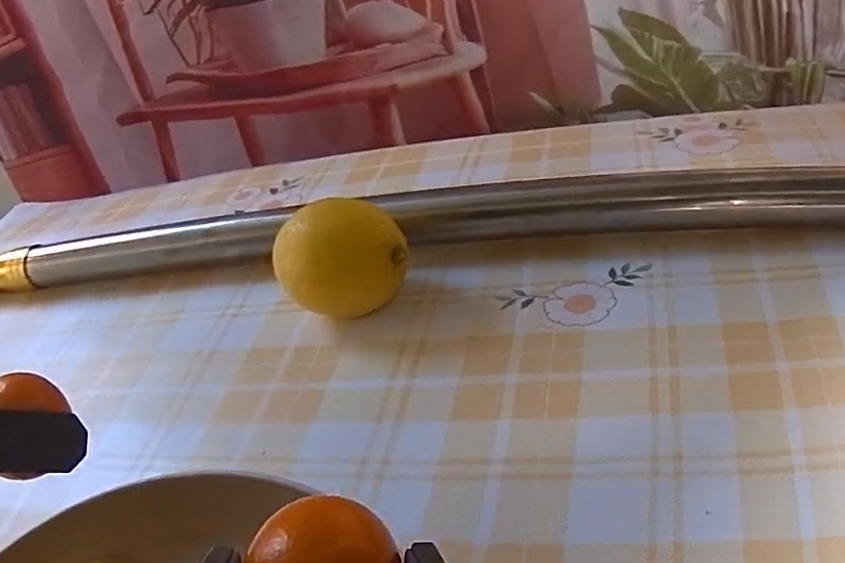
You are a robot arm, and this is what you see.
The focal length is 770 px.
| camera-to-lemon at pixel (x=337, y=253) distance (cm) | 32 |
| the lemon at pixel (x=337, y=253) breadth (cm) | 6 |
